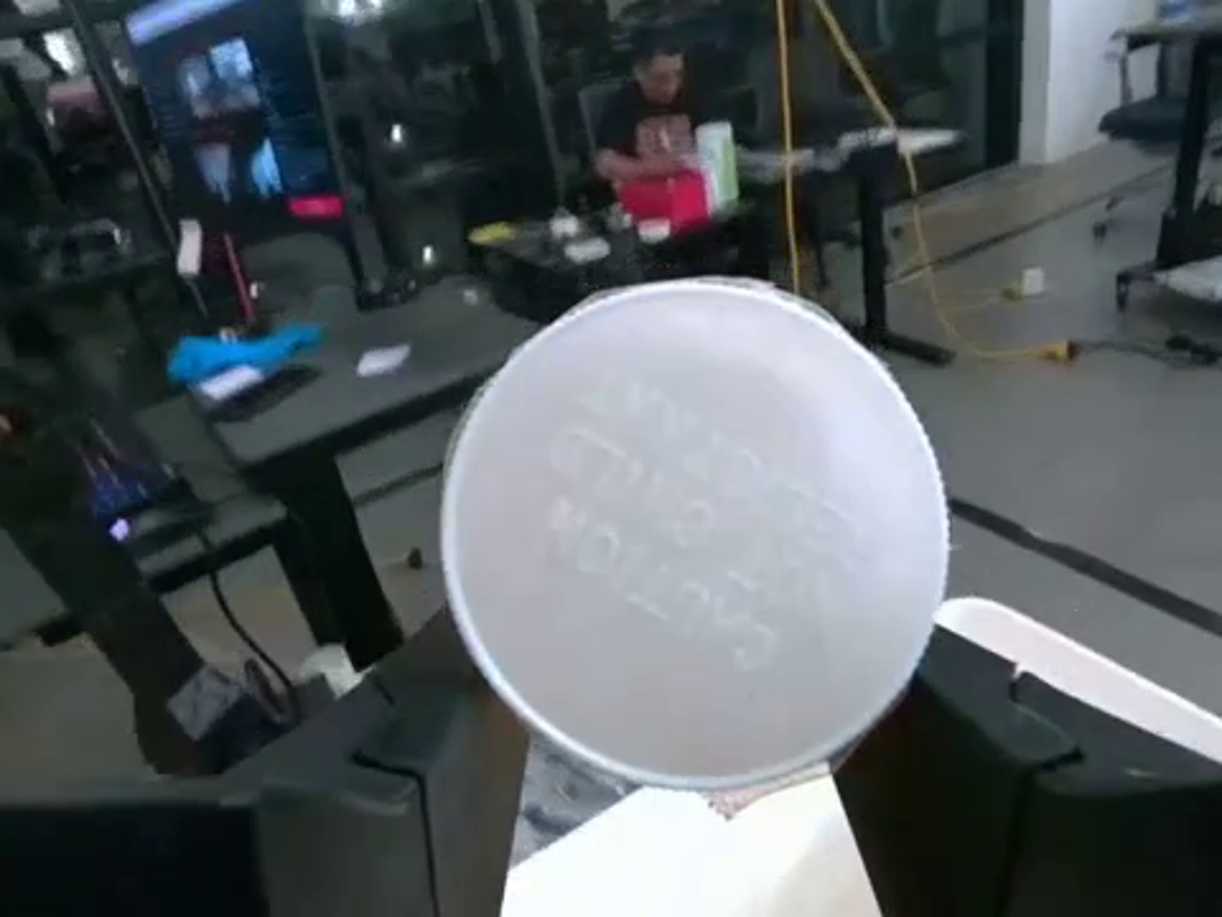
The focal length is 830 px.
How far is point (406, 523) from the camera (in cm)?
273.4
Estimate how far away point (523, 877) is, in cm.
33.5
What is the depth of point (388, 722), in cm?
6.7
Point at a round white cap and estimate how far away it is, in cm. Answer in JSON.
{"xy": [693, 520], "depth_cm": 7.5}
